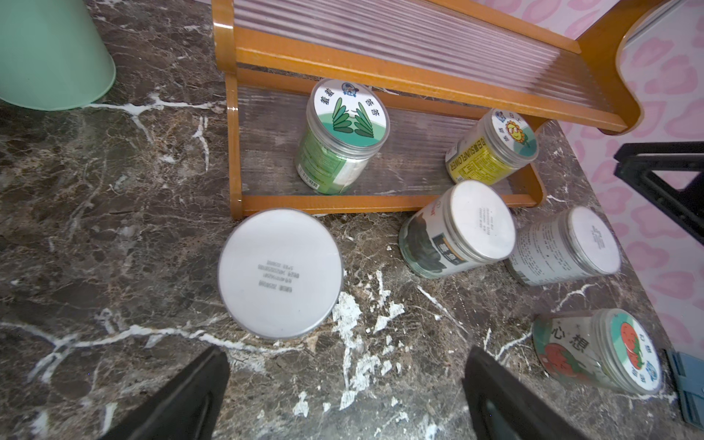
Operator: Point to the green-leaf-lidded jar, then give the depth in centimeters.
Robot: <348, 114>, 23 centimetres
Operator: Find a sunflower-lidded jar. Give the pixel, then the depth in centimeters.
Robot: <512, 131>, 32 centimetres
Operator: From the viewpoint of this shot, is the surface at <63, 140> under 10 centimetres away?
Robot: No
